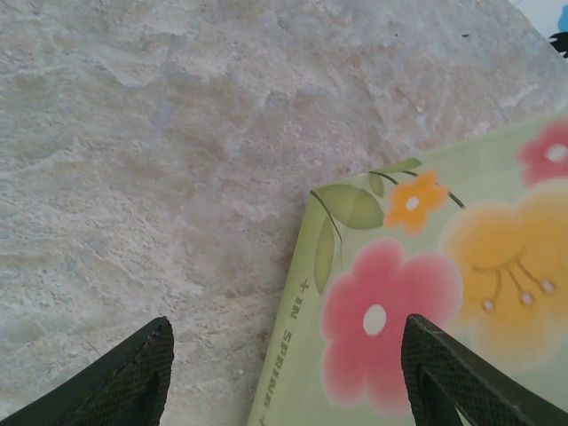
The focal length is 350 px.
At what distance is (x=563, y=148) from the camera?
0.134 meters

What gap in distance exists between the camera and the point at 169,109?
0.224 m

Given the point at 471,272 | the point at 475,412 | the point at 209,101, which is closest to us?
the point at 475,412

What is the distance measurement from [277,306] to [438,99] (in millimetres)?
243

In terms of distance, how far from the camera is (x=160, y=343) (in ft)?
0.282

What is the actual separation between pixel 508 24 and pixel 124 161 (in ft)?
1.413

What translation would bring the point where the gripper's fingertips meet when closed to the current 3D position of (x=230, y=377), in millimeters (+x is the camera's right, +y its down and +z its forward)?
(-34, 68, 119)

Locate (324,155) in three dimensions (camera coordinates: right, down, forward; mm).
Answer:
(31, -45, 265)

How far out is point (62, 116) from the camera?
199 millimetres

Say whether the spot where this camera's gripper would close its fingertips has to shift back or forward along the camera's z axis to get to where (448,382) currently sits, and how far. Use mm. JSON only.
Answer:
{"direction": "back", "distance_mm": 26}

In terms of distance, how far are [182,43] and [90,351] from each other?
0.652 ft

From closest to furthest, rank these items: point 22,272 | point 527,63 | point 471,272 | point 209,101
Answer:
1. point 471,272
2. point 22,272
3. point 209,101
4. point 527,63

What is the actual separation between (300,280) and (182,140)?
117 mm

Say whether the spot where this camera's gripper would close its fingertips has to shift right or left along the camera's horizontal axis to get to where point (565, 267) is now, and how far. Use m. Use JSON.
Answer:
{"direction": "right", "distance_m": 0.095}

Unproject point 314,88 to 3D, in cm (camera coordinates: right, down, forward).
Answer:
(2.5, -9.8, 27.0)

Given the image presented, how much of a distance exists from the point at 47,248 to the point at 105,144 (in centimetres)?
6.7

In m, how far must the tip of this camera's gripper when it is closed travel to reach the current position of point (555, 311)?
0.091

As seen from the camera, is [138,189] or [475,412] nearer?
[475,412]

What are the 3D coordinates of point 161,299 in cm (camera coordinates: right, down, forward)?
(-7.2, 5.0, 20.6)

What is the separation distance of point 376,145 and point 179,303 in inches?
7.62

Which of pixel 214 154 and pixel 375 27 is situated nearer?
pixel 214 154

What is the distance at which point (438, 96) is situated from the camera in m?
0.324

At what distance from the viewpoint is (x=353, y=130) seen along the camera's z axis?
27.9 cm

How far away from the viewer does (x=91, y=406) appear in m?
0.058

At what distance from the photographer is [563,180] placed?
0.129 m

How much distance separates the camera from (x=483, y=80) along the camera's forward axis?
35.4 cm

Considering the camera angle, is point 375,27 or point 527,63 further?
point 527,63
